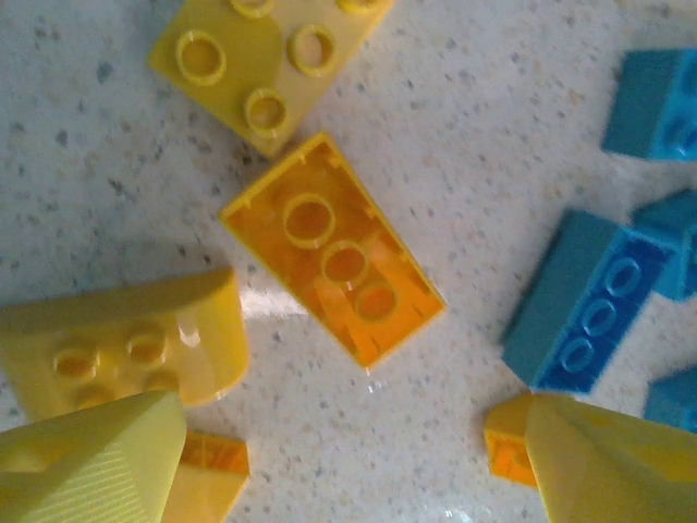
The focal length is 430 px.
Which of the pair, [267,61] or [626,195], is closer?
[267,61]

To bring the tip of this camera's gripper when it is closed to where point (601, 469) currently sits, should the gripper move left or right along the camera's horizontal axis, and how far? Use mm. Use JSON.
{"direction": "right", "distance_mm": 39}

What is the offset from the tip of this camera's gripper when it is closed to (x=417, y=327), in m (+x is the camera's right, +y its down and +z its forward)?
(0.019, -0.015, 0.032)

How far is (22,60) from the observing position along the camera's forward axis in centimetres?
9.2

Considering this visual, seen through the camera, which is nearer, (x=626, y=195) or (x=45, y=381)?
(x=45, y=381)

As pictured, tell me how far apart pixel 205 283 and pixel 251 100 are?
0.053 metres

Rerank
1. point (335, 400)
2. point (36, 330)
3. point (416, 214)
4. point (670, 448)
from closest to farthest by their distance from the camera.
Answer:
point (670, 448) → point (36, 330) → point (416, 214) → point (335, 400)

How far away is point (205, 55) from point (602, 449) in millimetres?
100

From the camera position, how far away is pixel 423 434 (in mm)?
179

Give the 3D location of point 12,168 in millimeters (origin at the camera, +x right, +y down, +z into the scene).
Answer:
(-79, -22, 99)

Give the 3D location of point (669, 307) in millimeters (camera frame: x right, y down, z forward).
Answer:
(148, 22, 193)

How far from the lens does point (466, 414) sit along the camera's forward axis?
0.597 feet

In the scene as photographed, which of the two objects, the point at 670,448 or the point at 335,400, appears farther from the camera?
the point at 335,400

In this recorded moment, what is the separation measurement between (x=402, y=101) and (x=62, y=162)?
0.089 m

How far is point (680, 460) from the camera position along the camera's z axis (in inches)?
2.69

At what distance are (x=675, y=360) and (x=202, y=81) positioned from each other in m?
0.249

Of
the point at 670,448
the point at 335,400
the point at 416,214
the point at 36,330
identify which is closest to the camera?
the point at 670,448

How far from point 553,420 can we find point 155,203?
0.348 ft

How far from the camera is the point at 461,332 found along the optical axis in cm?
16.2

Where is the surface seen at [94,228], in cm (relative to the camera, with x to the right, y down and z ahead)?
(-6.6, -0.8, 10.9)

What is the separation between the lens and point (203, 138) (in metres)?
0.108

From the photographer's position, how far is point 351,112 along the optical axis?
117 mm

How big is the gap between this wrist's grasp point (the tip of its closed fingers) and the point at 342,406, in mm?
70

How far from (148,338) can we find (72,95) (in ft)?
0.195

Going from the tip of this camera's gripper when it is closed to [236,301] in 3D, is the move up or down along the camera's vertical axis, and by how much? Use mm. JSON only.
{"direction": "up", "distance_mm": 22}

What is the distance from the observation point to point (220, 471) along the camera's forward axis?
136 mm

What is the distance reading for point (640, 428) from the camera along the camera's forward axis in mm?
73
